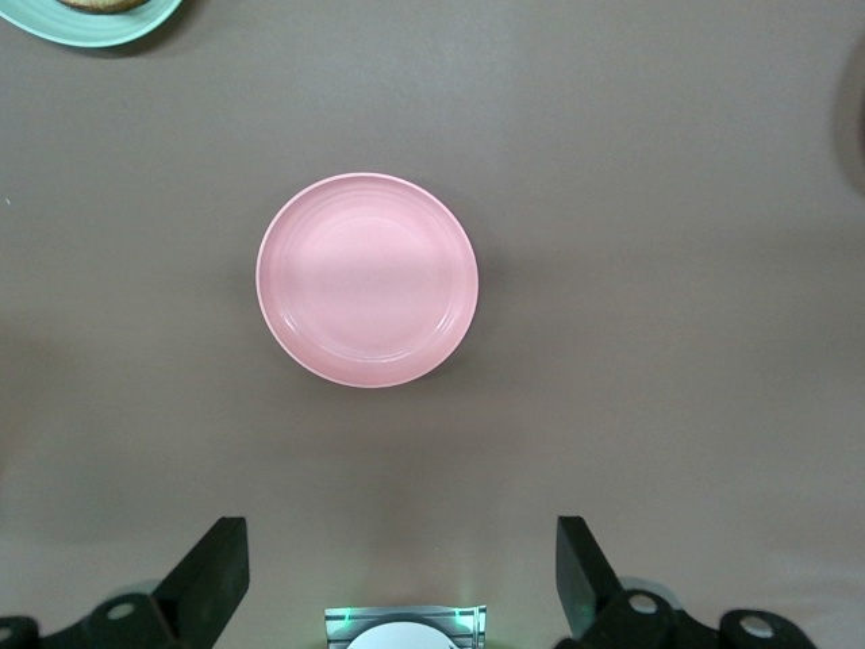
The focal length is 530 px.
Query: How far do I need to slide sideways to line up with the pink plate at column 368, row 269?
Result: 2.1 inches to the left, roughly.
Query: Should the gripper go up or down in the onboard camera view so it's aimed squarely at the pink plate?
Result: Head up to aim at the pink plate.
